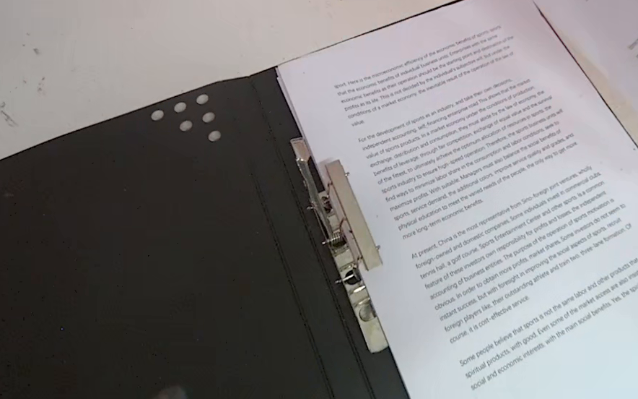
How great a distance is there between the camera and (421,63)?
14.03 inches

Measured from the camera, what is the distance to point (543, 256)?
29.2 cm

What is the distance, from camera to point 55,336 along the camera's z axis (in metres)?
0.319

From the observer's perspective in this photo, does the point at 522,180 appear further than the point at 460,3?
No

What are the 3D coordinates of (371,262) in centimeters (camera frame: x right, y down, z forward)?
(3.3, 3.3, 28.6)

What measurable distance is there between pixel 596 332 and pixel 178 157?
28.7 cm

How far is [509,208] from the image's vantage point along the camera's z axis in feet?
1.005

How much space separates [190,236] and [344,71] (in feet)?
0.490

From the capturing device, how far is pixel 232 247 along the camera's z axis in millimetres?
323

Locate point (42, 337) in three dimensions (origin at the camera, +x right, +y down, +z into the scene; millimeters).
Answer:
(-146, 68, 319)

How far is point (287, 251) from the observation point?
317 mm

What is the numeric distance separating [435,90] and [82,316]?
0.835ft

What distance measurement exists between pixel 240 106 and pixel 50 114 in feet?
0.419

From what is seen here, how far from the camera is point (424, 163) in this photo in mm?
326

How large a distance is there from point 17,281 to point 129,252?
60 millimetres

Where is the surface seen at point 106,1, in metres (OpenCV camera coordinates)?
(-0.161, -0.148, 0.417)

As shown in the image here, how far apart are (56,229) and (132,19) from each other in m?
0.161

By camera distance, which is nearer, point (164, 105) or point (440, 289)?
point (440, 289)

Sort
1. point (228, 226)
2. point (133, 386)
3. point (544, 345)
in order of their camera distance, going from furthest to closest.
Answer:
point (228, 226) > point (133, 386) > point (544, 345)

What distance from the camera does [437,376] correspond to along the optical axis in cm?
27.8

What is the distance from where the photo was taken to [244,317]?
306 mm

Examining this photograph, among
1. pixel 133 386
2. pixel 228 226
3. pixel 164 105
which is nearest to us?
pixel 133 386

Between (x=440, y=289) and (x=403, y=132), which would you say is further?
(x=403, y=132)
